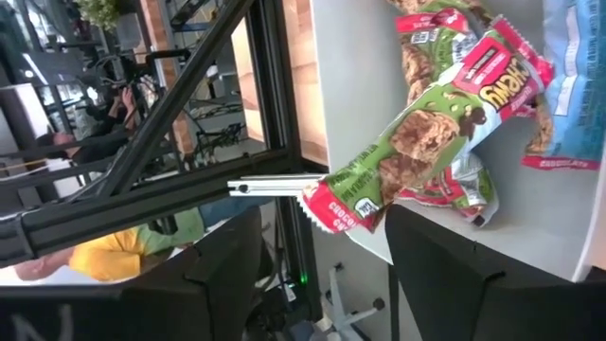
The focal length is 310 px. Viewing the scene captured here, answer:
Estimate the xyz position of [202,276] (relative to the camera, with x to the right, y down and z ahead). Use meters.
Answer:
(-0.019, 0.021, 0.060)

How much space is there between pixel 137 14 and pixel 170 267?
149.1 cm

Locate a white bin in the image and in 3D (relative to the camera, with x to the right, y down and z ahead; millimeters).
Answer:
(530, 227), at (136, 36, 181)

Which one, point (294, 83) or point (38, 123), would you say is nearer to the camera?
point (294, 83)

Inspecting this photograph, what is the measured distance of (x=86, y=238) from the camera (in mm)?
305

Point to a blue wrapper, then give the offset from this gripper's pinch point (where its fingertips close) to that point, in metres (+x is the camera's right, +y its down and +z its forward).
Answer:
(577, 84), offset (0.103, -0.053, 0.017)

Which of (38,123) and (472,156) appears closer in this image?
(472,156)

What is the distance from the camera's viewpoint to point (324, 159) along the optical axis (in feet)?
1.224

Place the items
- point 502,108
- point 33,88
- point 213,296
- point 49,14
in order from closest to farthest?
point 213,296 → point 502,108 → point 49,14 → point 33,88

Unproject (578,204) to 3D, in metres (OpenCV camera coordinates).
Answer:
(0.144, 0.019, 0.159)

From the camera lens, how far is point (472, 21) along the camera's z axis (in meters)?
0.148

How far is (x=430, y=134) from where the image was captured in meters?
0.128

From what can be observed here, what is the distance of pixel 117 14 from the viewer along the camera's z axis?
4.377 feet

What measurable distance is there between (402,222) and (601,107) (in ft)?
0.351

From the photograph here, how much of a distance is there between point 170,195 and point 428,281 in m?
0.315

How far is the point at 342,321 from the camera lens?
1989 mm

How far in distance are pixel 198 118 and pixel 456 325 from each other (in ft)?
4.609

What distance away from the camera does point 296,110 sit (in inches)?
15.64

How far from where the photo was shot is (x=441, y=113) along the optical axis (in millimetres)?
130
